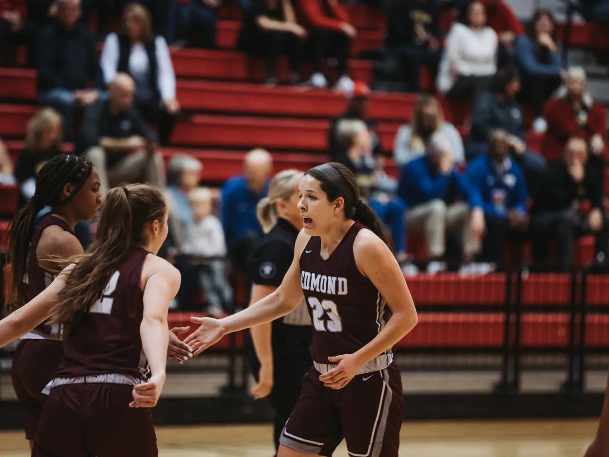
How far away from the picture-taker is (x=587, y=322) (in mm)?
13906

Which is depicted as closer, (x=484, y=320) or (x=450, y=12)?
(x=484, y=320)

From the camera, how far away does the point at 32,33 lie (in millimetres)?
18102

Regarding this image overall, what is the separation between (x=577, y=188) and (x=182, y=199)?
399cm

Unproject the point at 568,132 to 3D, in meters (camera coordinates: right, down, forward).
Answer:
(2.81, -1.02, 19.40)

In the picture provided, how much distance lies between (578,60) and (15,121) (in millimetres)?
10133

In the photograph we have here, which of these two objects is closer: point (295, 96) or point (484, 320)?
point (484, 320)

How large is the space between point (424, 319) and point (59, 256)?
24.5 ft

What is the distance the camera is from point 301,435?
677cm

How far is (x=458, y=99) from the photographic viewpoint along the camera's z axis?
69.3 feet

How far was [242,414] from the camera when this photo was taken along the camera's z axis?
506 inches

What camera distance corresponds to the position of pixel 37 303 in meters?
5.85

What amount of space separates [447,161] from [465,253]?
0.91m

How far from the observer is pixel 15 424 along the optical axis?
1194cm

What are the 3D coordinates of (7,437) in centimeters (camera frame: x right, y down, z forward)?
(-190, 134, 1163)

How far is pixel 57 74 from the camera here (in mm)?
17066

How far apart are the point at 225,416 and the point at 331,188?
6311 mm

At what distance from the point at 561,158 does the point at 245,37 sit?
431cm

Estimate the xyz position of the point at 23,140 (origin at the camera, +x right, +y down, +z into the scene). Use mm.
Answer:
(-2729, -858, 17707)

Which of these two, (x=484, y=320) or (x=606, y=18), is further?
(x=606, y=18)

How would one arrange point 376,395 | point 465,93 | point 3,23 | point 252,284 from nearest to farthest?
point 376,395
point 252,284
point 3,23
point 465,93

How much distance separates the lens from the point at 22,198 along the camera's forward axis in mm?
14570

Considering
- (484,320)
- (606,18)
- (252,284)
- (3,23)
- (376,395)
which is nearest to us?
(376,395)
